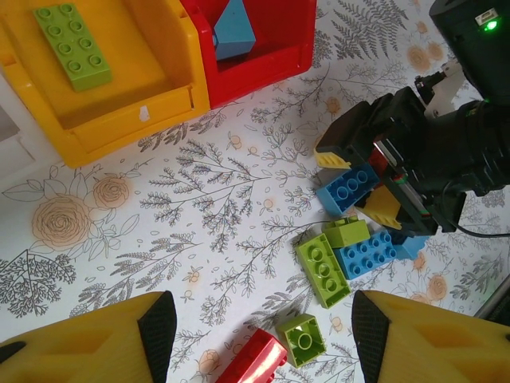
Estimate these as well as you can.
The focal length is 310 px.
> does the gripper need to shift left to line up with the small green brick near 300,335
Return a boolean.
False
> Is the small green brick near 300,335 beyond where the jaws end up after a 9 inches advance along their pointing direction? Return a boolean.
False
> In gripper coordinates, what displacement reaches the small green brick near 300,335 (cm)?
3.4 centimeters to the right, 15.3 centimeters down, 11.4 centimeters forward
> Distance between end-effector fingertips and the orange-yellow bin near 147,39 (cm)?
27.6 centimeters
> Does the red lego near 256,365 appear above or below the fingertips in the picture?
Below
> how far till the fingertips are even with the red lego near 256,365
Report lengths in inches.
3.3 inches
